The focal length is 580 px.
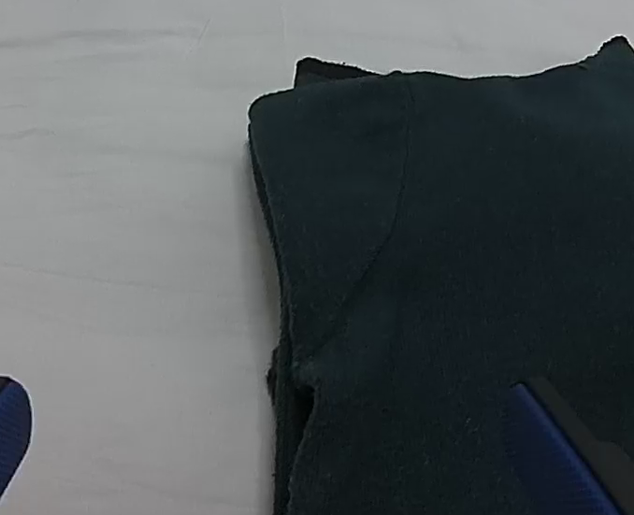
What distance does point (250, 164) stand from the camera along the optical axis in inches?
11.22

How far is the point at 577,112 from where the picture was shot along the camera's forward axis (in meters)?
0.277

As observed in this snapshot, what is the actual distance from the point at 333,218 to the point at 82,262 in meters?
0.117

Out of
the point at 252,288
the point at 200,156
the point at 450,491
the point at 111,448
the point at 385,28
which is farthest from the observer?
the point at 385,28

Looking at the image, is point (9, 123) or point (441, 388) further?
point (9, 123)

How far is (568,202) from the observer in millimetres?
236

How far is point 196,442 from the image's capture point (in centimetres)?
20.2

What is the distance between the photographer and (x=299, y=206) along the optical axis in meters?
0.229

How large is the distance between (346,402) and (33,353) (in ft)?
0.440

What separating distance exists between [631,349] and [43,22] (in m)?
0.423

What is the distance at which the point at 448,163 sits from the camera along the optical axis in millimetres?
249

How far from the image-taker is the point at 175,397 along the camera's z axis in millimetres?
212

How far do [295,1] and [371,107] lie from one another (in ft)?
0.539

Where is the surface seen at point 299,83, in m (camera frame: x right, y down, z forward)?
(-0.008, -0.092, 0.291)

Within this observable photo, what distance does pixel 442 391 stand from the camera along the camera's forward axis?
0.189m

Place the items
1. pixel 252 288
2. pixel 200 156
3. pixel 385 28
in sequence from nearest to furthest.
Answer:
pixel 252 288
pixel 200 156
pixel 385 28

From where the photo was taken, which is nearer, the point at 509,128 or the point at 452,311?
the point at 452,311

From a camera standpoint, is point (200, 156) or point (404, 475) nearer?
point (404, 475)

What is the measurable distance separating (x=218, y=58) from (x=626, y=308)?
27.2cm

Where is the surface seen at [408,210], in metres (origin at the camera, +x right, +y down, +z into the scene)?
(0.038, -0.019, 0.232)

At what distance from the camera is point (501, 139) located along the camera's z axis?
0.257 metres

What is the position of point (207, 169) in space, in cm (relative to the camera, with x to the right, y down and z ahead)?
(-5.5, -4.4, 28.2)

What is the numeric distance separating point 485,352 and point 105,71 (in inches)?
10.95
